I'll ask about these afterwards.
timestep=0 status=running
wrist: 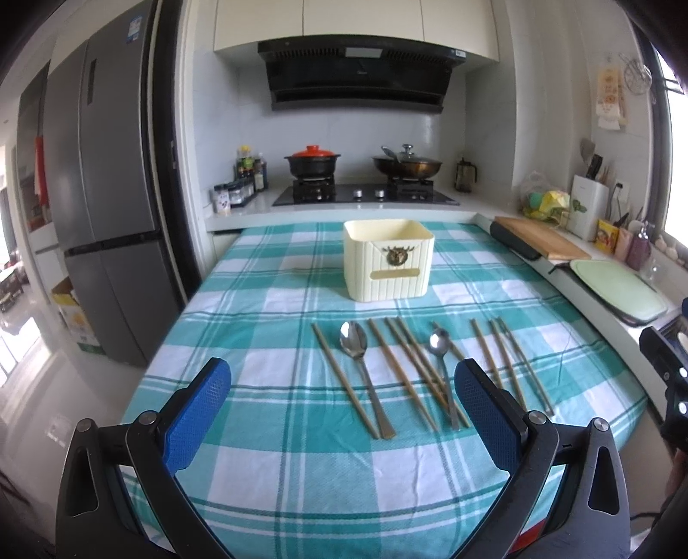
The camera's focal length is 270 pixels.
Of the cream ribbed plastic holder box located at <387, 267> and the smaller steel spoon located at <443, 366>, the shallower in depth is the smaller steel spoon.
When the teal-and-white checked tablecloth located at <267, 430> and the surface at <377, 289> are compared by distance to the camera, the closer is the teal-and-white checked tablecloth located at <267, 430>.
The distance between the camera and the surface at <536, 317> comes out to forty-four centimetres.
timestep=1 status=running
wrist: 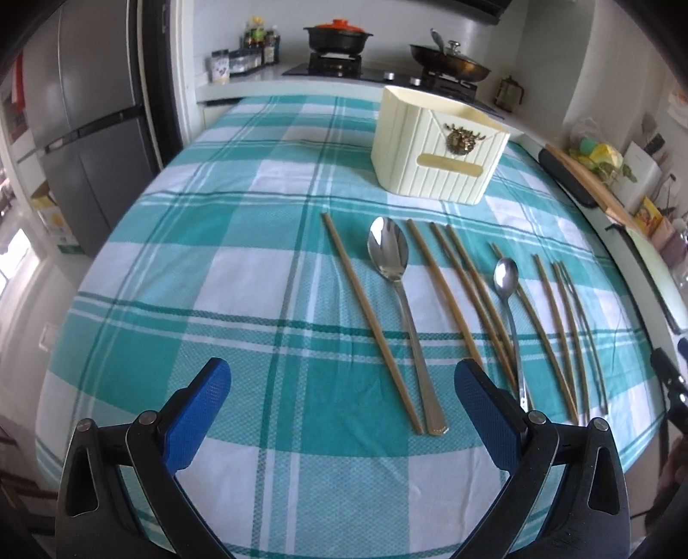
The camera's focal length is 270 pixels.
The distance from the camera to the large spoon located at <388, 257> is twenty-four centimetres.
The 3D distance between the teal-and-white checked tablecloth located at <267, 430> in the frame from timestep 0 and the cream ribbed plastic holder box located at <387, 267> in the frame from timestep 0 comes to thirty-four centimetres.
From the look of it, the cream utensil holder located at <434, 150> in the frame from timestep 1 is twenty-eight centimetres from the camera.
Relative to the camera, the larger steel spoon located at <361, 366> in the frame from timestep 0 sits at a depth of thirty-seven centimetres.
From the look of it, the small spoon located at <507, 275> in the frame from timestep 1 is twenty-five centimetres from the camera.
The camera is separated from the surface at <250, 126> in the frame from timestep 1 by forty-five centimetres.
